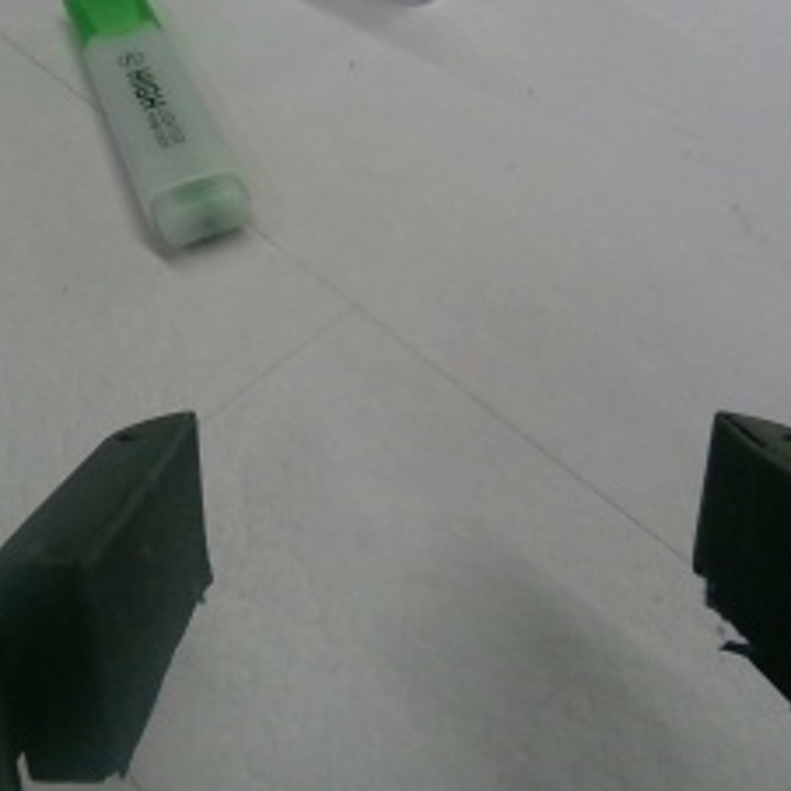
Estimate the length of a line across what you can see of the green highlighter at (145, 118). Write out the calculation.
True size ≈ 2.4 cm
Edge pixels: (111, 133), (198, 97)
Size in the image = √((198 - 111)² + (133 - 97)²) = 94 px
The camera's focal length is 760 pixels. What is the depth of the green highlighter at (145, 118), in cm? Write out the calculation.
Distance = focal length · true size / size in the image = 760 · 2.4 / 94 = 19.4 cm
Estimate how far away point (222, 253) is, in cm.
18.5
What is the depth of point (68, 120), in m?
0.214
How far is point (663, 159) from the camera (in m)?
0.201
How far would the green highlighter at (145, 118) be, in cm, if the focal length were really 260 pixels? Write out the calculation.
Distance = focal length · true size / size in the image = 260 · 2.4 / 94 = 6.6 cm
